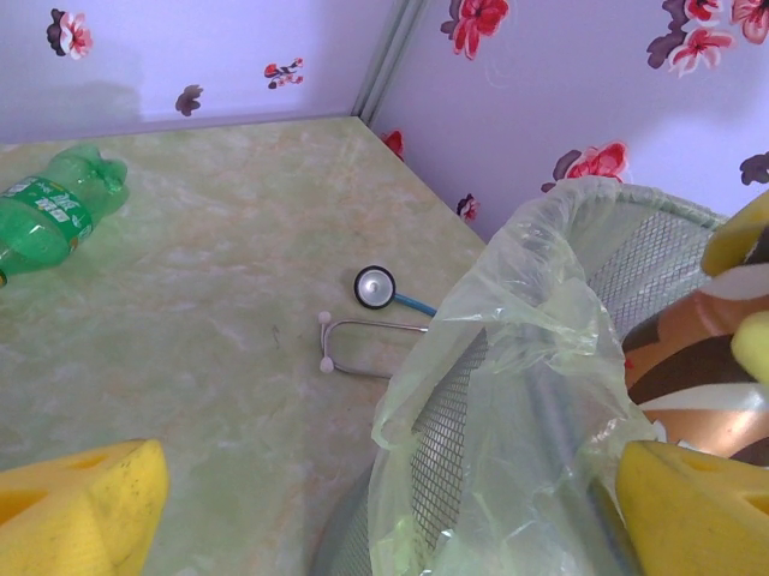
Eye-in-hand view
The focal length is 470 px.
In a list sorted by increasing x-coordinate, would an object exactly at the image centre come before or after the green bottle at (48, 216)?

after

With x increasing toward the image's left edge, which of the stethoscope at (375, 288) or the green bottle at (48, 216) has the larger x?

the green bottle

